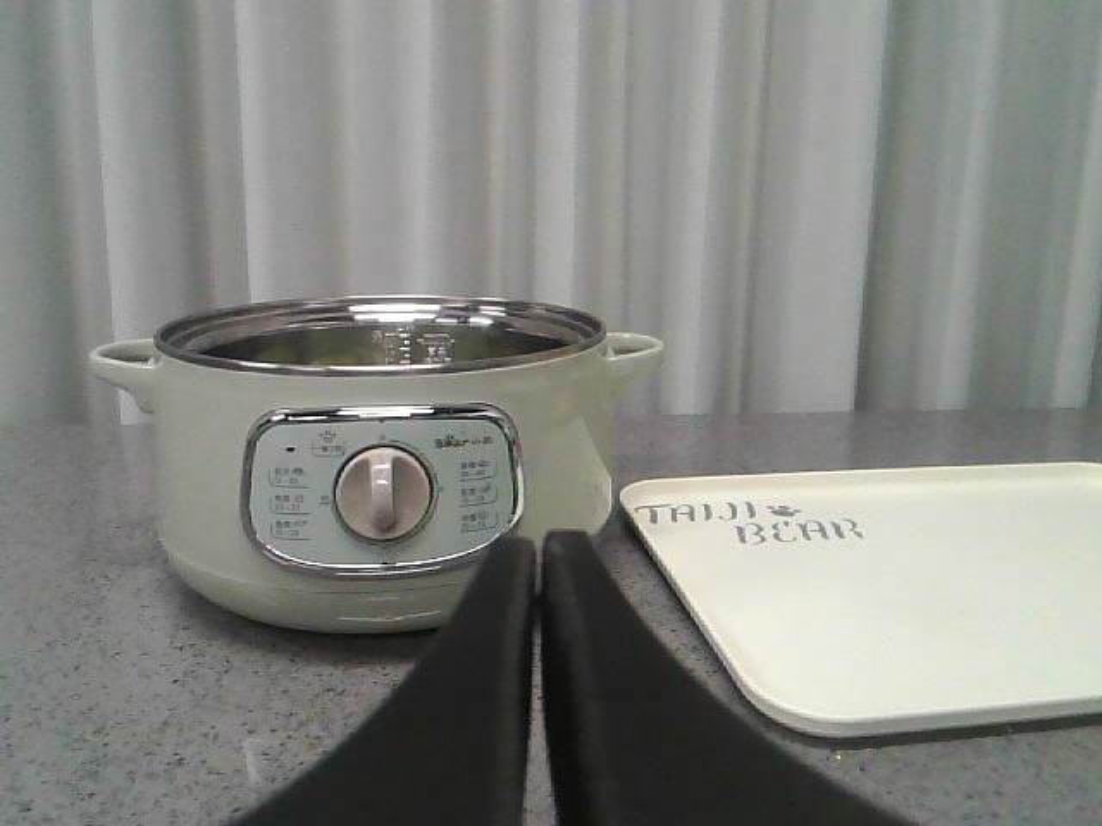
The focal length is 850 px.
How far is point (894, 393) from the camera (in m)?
0.85
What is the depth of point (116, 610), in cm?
43.1
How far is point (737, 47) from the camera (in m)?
0.76
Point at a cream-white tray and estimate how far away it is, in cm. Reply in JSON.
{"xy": [916, 597], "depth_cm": 43.7}
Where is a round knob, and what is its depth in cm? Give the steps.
Location: (384, 486)
Edge pixels: (336, 493), (431, 493)
Size in pixels = 431 - 336 = 95 px
Physical size ≈ 3.8 cm
Distance = focal length × physical size / size in pixels = 850 × 3.8 / 95 = 34.0 cm
